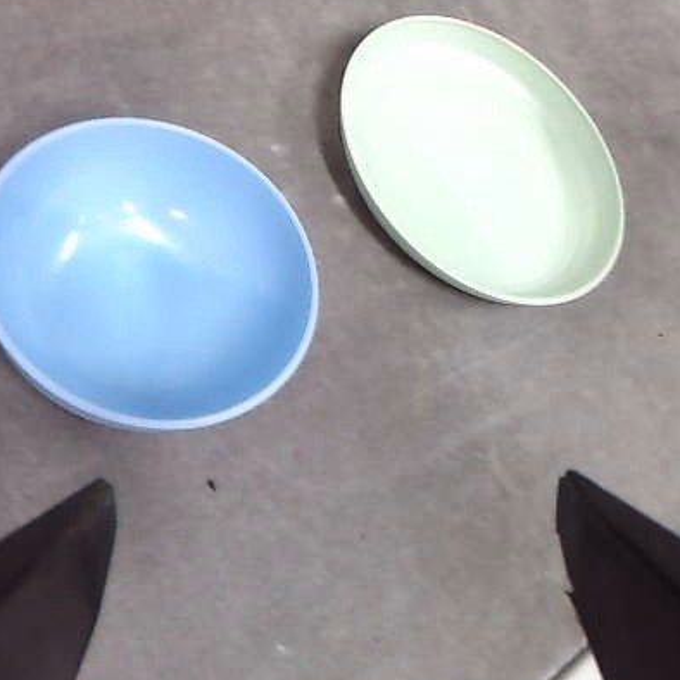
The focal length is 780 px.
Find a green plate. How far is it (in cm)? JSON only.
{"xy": [482, 163], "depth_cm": 49.0}
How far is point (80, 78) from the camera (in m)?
0.391
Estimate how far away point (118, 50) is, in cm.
40.7
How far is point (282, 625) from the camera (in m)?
0.326
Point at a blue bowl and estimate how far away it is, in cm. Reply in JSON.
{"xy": [147, 282], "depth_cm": 35.0}
